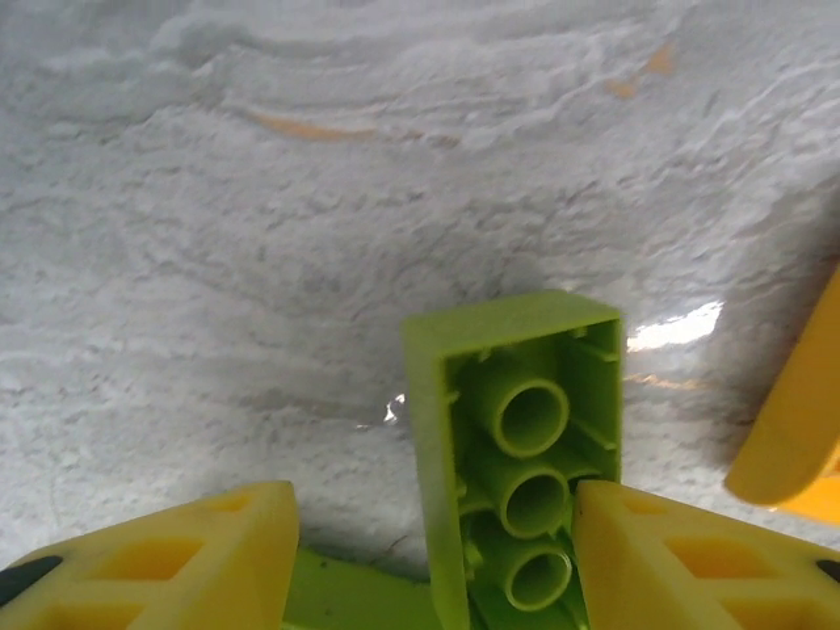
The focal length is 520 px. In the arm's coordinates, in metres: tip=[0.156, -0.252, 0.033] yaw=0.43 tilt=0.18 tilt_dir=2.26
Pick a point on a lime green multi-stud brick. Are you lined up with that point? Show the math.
Lime green multi-stud brick: at (515, 377)
Where the gripper would land: (433, 509)
Gap right in the picture ~ 0.014 m
Gap up in the picture ~ 0.026 m
Picture right, in the arm's axes = (cos(yaw), sin(yaw)) = (cos(0.43), sin(0.43)) = (0.909, 0.417)
Picture up, in the arm's axes = (-sin(yaw), cos(yaw)) = (-0.417, 0.909)
Move = gap right * picture right + gap up * picture up = 0.014 * (0.909, 0.417) + 0.026 * (-0.417, 0.909) = (0.002, 0.029) m
Goal = tip + move = (0.156, -0.252) + (0.002, 0.029) = (0.158, -0.223) m
Distance to move = sqrt(0.002**2 + 0.029**2) = 0.029 m
Lined up (within 0.02 m)? 0.029 >= 0.02, so no
